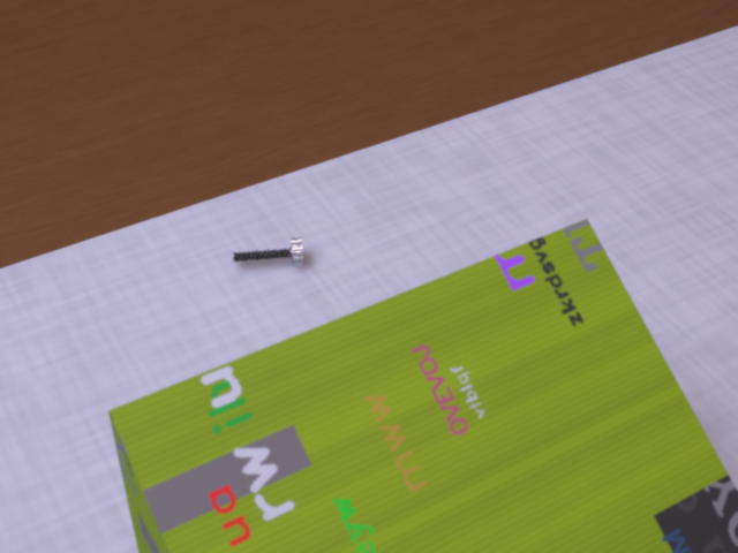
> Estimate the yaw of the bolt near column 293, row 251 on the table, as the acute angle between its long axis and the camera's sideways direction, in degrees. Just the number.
8
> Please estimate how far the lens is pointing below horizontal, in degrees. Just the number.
43
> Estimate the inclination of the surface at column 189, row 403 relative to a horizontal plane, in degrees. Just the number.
30
